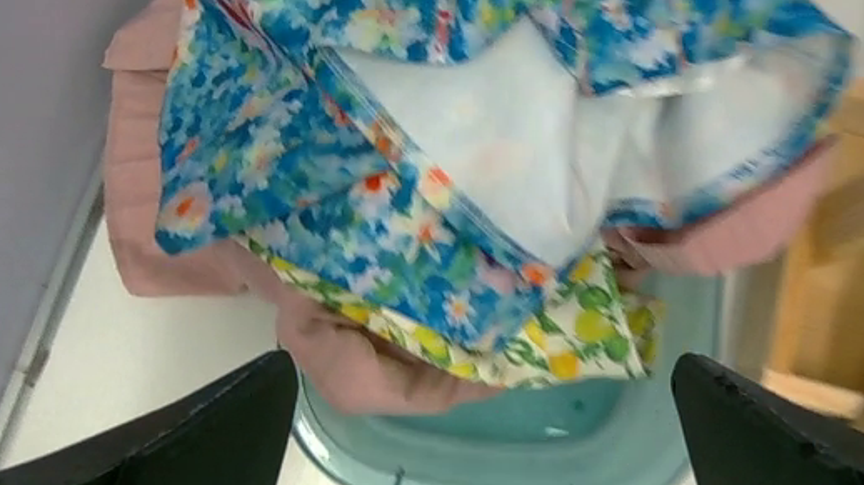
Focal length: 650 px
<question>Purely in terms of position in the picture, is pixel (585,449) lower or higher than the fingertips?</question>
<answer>Pixel (585,449) is lower in the picture.</answer>
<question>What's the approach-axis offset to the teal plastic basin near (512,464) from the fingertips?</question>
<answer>9.5cm.</answer>
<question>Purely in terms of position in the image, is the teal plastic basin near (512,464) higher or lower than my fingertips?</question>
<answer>In the image, the teal plastic basin near (512,464) appears lower than the fingertips.</answer>
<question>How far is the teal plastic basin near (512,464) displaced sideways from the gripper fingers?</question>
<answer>1.1cm to the right, approximately.</answer>
